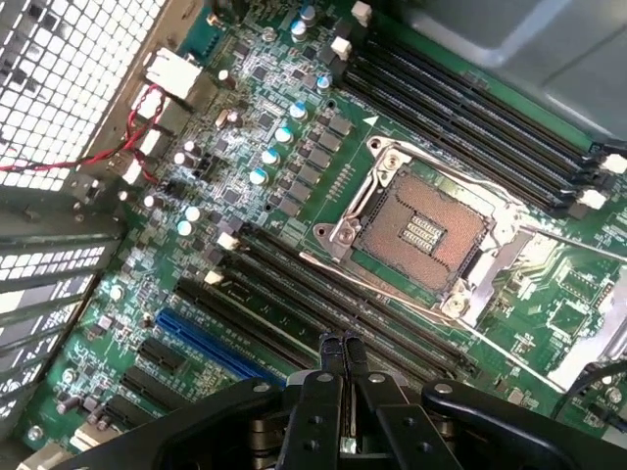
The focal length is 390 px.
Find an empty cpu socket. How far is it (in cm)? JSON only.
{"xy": [423, 232], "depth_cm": 21.1}
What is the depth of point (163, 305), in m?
0.22
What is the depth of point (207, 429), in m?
0.09
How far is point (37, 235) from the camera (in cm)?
16.0
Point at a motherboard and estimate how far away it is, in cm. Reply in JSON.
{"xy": [295, 147], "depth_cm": 21.4}
